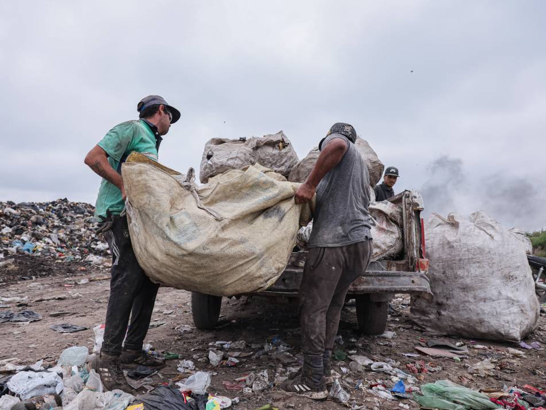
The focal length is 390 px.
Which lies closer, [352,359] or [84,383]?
[84,383]

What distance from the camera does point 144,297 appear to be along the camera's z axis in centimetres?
276

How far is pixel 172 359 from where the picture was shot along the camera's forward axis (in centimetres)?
313

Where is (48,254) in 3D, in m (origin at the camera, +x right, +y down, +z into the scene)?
(-5.41, 1.19, 9.09)

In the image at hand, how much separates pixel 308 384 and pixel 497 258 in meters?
2.55

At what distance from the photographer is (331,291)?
2.49m

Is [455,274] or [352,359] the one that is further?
[455,274]

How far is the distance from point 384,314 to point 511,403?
134 cm

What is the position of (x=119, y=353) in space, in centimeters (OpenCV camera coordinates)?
(-103, 99, 254)

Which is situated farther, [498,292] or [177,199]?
[498,292]

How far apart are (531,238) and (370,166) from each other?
1130 cm

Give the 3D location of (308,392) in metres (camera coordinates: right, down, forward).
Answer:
(0.22, 1.19, 2.46)

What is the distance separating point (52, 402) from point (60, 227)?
9956 millimetres

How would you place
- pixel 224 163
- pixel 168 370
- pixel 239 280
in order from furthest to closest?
1. pixel 224 163
2. pixel 168 370
3. pixel 239 280

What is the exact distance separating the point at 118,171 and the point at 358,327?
2843mm

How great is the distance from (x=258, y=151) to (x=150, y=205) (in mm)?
1914

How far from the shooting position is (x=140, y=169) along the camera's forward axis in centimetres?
221

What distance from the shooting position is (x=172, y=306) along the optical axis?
534cm

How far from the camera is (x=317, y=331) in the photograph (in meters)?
2.47

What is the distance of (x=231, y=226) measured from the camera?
2.17 m

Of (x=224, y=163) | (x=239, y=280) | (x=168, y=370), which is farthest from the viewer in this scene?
(x=224, y=163)

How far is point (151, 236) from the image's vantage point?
215cm

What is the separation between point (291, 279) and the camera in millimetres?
2832
